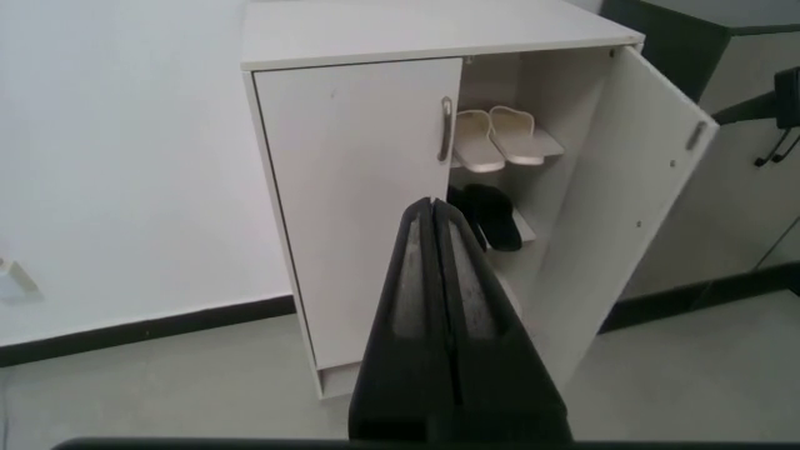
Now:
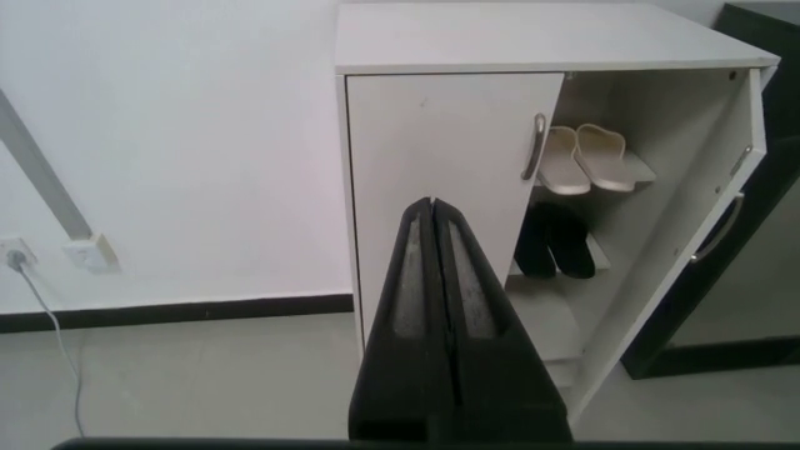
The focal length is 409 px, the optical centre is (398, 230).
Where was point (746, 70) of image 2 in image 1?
[621, 47]
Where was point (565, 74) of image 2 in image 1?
[463, 58]
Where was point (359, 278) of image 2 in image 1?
[296, 277]
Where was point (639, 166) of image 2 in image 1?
[548, 141]
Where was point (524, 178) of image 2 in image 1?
[440, 159]
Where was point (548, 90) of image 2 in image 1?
[450, 75]
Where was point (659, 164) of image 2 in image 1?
[565, 138]
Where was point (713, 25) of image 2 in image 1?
[599, 10]
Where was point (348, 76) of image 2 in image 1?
[254, 72]
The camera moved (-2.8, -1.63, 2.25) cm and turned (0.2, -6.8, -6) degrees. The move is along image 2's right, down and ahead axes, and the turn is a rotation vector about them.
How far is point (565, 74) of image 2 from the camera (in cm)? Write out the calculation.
Match in image 1: (463, 58)
Lens distortion: small
Corrected for the turn = (463, 58) rotated by (-0.2, 6.8, 6) degrees = (532, 65)
Parallax in x = 532 - 565 = -33 px
Pixels from centre = 532 - 398 = 134 px
Depth = (focal length * move right - pixels from centre * move ahead) / parallax = (409 * (-2.8) - 134 * 2.25) / (-33) = (-1145.2 - 301.5) / (-33) = -1446.7 / (-33) = 43.8 cm
